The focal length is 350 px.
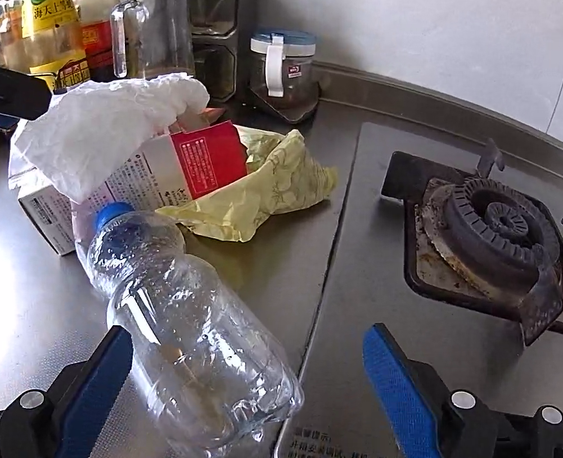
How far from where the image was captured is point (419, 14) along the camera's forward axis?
39.3 centimetres

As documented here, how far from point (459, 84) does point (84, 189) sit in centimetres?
50.5

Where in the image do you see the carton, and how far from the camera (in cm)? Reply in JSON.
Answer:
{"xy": [155, 174], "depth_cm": 20.6}

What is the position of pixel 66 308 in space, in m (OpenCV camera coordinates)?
(-0.133, 0.049, 0.181)

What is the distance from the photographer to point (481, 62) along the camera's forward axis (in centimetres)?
40.6

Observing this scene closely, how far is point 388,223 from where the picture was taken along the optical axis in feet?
0.86

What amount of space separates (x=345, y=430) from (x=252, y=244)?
0.466ft

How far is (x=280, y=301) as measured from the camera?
0.680 ft

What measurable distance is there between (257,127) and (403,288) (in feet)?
0.88

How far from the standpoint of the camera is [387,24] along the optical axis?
0.42 meters

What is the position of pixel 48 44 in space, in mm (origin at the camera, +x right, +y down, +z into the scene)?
(-231, -193, 255)

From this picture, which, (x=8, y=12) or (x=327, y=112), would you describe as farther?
(x=327, y=112)

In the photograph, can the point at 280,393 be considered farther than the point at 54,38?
No

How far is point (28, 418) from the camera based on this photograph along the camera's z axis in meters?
0.05

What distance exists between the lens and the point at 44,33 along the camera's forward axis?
0.24 metres

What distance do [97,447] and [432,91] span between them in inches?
21.67

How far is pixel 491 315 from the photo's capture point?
200mm

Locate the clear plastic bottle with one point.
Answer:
[189, 320]

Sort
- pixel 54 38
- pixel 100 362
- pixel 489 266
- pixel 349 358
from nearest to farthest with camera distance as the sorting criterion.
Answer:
pixel 100 362 < pixel 349 358 < pixel 489 266 < pixel 54 38
